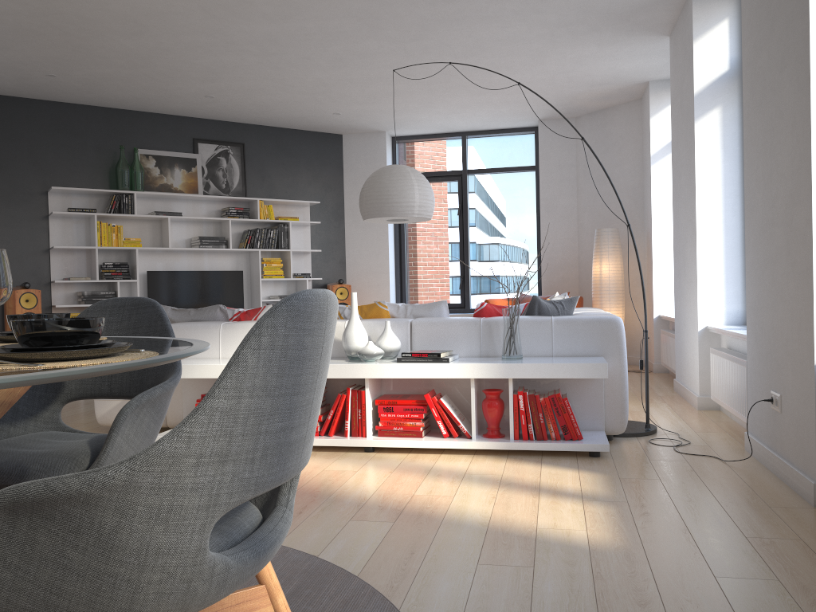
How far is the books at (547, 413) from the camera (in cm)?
385.2
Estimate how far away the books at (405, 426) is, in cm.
404.1
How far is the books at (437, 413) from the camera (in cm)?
399.3
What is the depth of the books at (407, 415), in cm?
403.9
